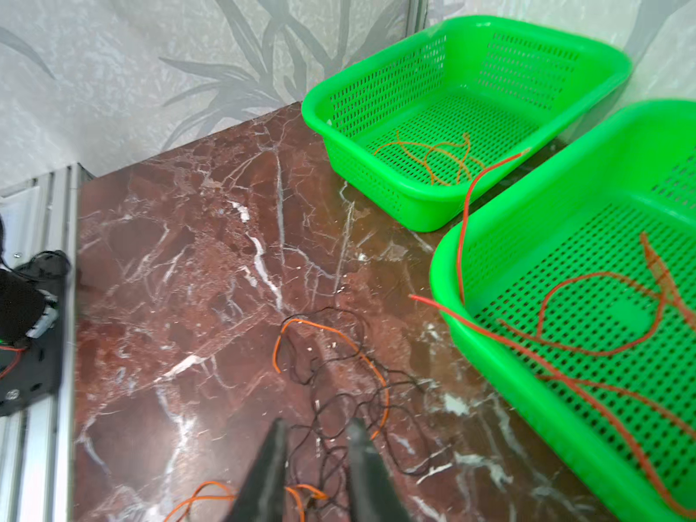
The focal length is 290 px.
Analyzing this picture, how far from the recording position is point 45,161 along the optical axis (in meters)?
0.47

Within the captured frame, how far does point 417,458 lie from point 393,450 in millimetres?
20

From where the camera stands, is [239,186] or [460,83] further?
[460,83]

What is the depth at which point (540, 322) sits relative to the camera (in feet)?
1.01

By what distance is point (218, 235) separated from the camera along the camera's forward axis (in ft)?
1.28

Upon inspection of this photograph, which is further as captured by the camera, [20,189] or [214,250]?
[20,189]

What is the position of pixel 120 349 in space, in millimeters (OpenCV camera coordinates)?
(-257, 94, 301)

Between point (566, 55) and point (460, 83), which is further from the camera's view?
point (460, 83)

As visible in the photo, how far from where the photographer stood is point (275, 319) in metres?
0.32

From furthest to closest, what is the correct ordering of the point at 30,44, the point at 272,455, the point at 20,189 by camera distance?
1. the point at 20,189
2. the point at 30,44
3. the point at 272,455

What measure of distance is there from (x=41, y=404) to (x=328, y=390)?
300 millimetres

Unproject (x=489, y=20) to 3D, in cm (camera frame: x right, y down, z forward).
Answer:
(21.9, -35.7, 49.9)

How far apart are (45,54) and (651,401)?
0.81 meters

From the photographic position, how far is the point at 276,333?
0.31 metres

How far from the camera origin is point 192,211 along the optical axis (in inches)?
16.41

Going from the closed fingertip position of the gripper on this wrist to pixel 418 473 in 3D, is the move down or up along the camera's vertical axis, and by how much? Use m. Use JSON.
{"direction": "down", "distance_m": 0.112}

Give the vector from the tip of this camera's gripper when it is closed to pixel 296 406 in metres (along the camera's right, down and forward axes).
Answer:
(-0.038, 0.078, 0.180)

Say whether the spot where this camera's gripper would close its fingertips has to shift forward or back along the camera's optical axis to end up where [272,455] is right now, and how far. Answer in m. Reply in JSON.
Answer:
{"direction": "back", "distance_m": 0.020}

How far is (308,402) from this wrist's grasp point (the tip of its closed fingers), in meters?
0.20

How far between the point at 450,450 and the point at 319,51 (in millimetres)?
665

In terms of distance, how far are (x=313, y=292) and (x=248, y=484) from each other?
0.28 metres

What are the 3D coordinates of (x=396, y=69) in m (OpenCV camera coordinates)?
(0.072, -0.279, 0.474)

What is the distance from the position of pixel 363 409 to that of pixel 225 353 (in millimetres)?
150

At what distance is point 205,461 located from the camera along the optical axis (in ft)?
0.81

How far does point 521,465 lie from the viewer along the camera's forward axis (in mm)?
253

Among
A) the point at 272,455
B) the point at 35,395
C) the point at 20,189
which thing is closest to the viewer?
the point at 272,455

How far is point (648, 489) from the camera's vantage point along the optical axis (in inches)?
6.50
